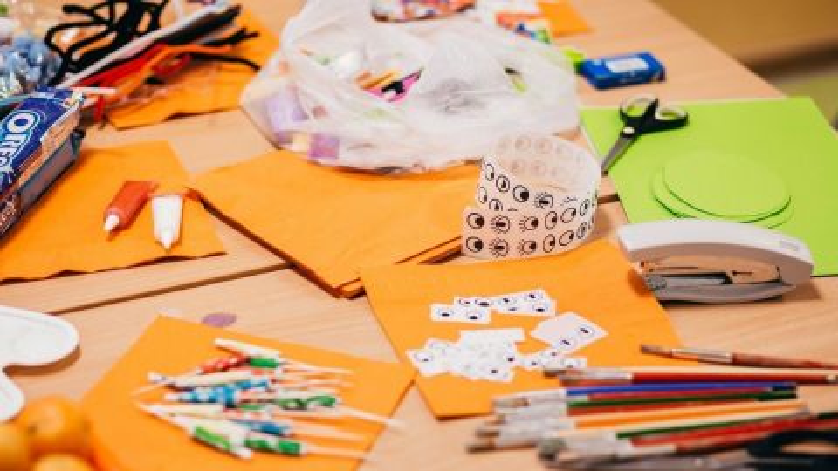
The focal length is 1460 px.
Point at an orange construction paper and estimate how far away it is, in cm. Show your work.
Position in the image: (556, 276)
Edges: (381, 321), (660, 307)
Apparent span = sqrt((660 - 381)**2 + (321 - 307)**2) = 279 px
Physical span ~ 19.4 cm
Depth = focal length * physical span / apparent span = 1460 * 19.4 / 279 = 101.5 cm
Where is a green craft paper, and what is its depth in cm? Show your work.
Position in the image: (699, 213)
Edges: (655, 196), (786, 220)
Apparent span = sqrt((786 - 655)**2 + (220 - 196)**2) = 133 px
Physical span ~ 10.1 cm
Depth = focal length * physical span / apparent span = 1460 * 10.1 / 133 = 110.9 cm
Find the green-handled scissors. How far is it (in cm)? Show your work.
Position in the image: (643, 122)
Edges: (601, 164), (671, 105)
Apparent span = sqrt((671 - 601)**2 + (164 - 105)**2) = 92 px
Physical span ~ 7.6 cm
Depth = focal length * physical span / apparent span = 1460 * 7.6 / 92 = 120.6 cm
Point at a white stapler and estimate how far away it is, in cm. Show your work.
Position in the image: (714, 260)
Edges: (620, 246), (810, 269)
Apparent span = sqrt((810 - 620)**2 + (269 - 246)**2) = 191 px
Physical span ~ 13.3 cm
Depth = focal length * physical span / apparent span = 1460 * 13.3 / 191 = 101.7 cm
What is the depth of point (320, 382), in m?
0.928
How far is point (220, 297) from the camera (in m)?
1.019
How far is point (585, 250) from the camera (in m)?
1.064
